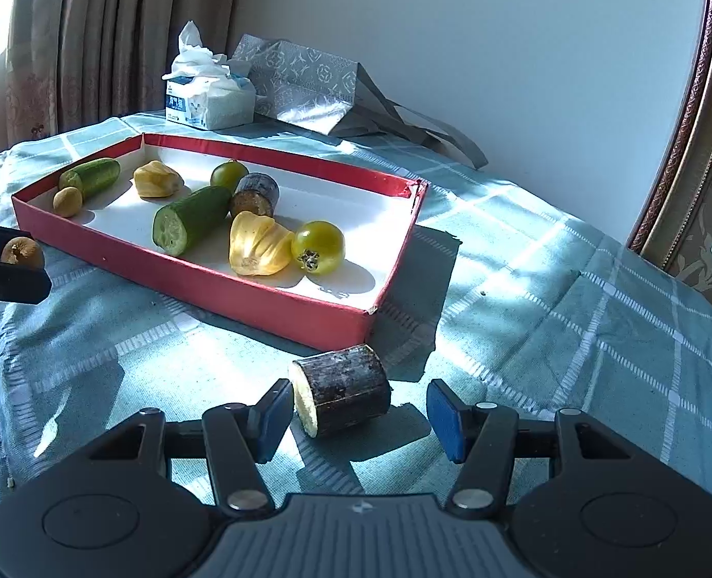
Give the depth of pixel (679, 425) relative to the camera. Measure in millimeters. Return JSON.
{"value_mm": 187}
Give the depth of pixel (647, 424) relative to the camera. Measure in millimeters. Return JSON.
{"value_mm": 186}
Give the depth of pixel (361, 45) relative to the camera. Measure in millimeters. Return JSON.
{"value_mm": 766}
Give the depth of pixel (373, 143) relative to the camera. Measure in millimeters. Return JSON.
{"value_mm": 540}
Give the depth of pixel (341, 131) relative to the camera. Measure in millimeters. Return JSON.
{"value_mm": 513}
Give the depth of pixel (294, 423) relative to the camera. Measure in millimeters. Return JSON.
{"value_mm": 162}
